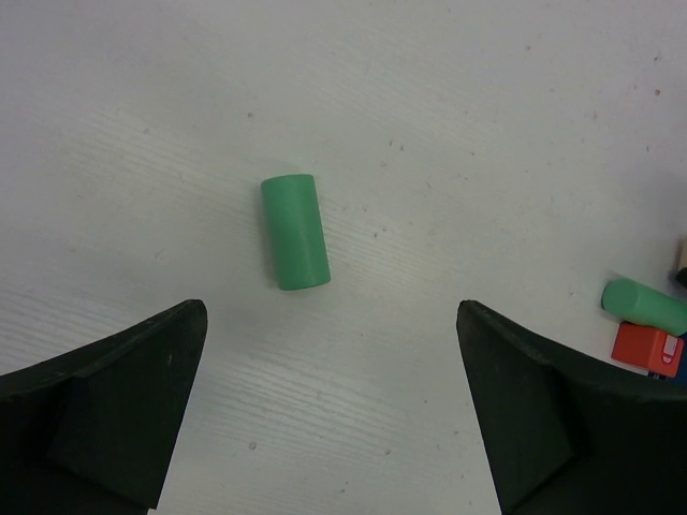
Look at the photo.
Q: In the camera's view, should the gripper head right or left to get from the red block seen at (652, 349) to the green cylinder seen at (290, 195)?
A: Left
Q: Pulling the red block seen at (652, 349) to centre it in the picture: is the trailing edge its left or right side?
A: Right
